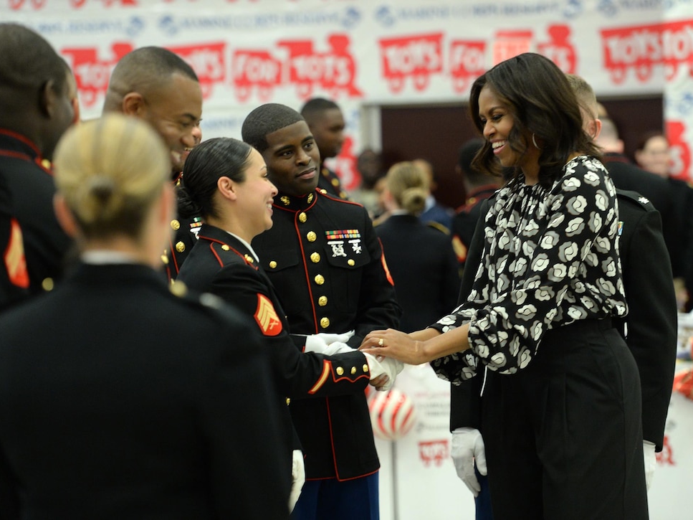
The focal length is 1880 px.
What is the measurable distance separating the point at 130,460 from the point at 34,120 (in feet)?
4.30

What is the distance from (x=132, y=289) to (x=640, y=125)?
48.5 ft

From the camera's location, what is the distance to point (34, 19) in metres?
16.3

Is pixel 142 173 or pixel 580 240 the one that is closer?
pixel 142 173

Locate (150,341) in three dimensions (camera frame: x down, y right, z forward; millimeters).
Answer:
(114, -275, 2649)

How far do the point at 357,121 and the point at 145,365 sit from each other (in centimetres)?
1413

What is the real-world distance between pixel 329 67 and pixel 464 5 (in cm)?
129

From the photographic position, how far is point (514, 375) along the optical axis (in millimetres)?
4914

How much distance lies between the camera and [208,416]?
268 centimetres

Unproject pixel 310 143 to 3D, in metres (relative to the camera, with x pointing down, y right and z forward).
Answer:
(-0.36, -0.11, 5.84)

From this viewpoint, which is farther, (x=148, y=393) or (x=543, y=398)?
(x=543, y=398)

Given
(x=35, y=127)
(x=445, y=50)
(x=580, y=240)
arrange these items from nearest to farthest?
(x=35, y=127) → (x=580, y=240) → (x=445, y=50)

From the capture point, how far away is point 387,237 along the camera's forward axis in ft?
32.8

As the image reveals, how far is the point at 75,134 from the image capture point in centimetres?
270

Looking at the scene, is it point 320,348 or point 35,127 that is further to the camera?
point 320,348

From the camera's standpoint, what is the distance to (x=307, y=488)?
5603 millimetres

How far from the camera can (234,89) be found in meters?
16.4

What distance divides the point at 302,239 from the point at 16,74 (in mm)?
2144

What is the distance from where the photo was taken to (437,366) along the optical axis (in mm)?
5271

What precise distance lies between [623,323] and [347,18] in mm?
11437

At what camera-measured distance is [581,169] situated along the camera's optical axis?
473 centimetres

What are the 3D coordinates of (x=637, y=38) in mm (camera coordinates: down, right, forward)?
(-1876, 2465, 15908)

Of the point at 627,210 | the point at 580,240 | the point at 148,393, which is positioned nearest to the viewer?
the point at 148,393
